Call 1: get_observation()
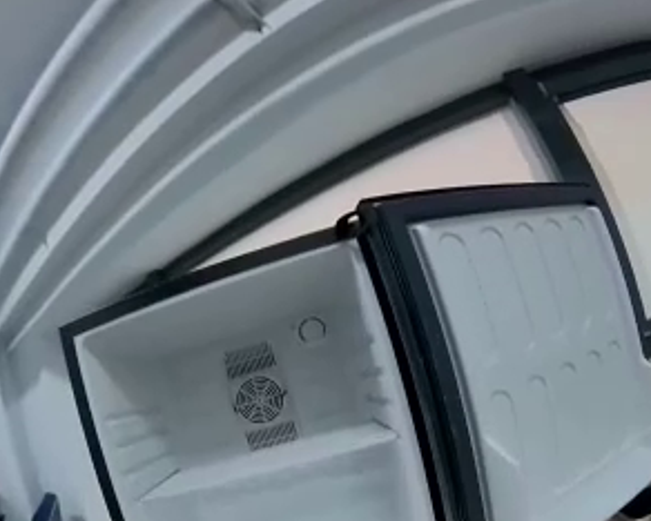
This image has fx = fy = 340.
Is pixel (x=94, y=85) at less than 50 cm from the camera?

no

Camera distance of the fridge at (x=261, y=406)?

52.1 cm

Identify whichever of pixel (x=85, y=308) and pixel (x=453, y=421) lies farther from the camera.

pixel (x=85, y=308)

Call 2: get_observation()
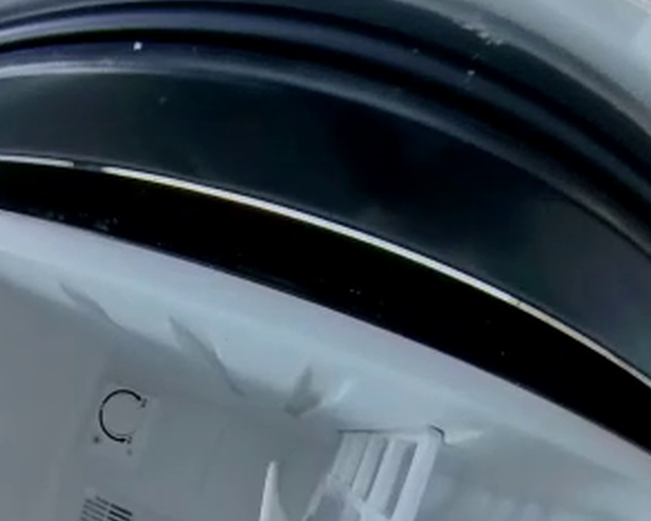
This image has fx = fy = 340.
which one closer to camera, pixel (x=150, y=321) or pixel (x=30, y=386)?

pixel (x=150, y=321)

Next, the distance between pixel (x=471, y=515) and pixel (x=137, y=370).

31.5 cm

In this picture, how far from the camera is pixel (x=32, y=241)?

8.0 cm

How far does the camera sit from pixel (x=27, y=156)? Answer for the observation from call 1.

87.5 cm

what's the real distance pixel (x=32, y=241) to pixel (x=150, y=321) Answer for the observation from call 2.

4.4 cm

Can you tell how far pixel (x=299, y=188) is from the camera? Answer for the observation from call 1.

134.2 cm

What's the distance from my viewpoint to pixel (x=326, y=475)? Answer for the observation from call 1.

49.2 cm

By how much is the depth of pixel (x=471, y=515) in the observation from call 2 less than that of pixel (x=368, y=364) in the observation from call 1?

20.5 cm

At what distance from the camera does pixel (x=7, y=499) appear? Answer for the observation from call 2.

13.3 cm

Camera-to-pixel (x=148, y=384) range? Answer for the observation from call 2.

24.0 cm

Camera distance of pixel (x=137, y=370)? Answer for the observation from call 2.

24.2 cm

